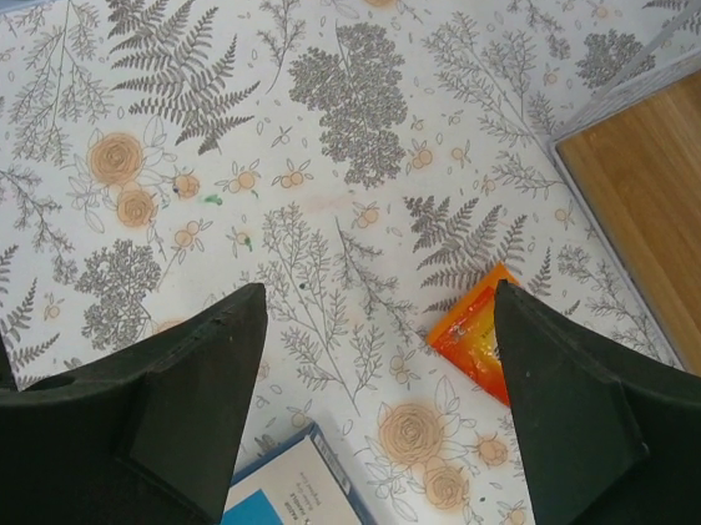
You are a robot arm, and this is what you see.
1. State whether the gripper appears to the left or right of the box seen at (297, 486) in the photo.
Right
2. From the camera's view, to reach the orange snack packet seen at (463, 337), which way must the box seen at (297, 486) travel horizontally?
Right
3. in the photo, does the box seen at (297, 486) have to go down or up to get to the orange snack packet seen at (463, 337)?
Up
